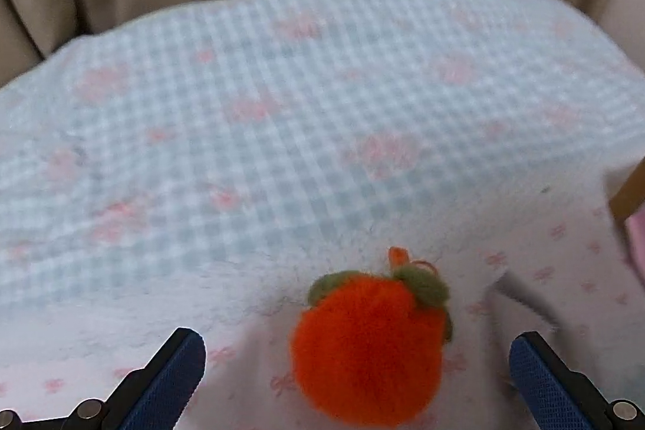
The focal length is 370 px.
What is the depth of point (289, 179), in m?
0.248
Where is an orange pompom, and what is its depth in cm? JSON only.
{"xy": [366, 351], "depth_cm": 14.9}
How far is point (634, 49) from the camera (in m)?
0.549
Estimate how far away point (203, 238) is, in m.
0.216
